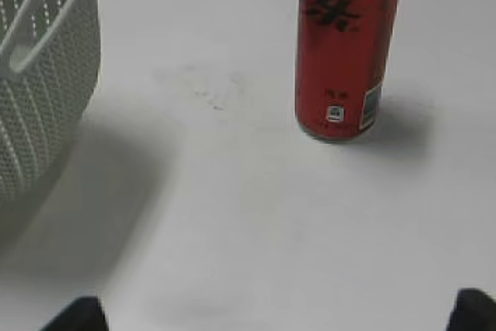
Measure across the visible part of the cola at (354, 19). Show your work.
Physical size: about 5.2 cm
Edge pixels: (297, 16), (392, 21)
Apparent size = sqrt((392 - 297)^2 + (21 - 16)^2) = 95 px
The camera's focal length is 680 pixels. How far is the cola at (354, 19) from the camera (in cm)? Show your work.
Depth = focal length * physical size / apparent size = 680 * 5.2 / 95 = 37.2 cm
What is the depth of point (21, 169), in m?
0.328
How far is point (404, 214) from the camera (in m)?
0.400
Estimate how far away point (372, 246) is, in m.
0.384
